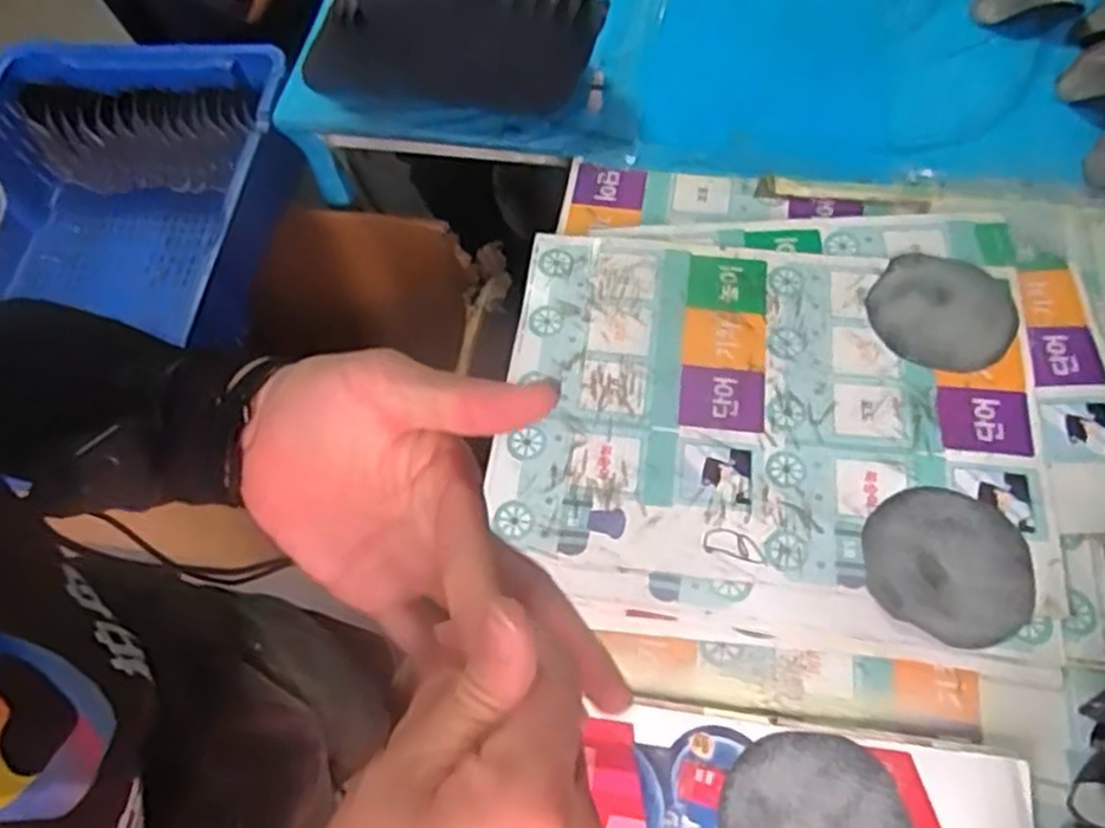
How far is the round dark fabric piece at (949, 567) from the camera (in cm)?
73.5
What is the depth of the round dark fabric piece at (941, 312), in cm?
86.0
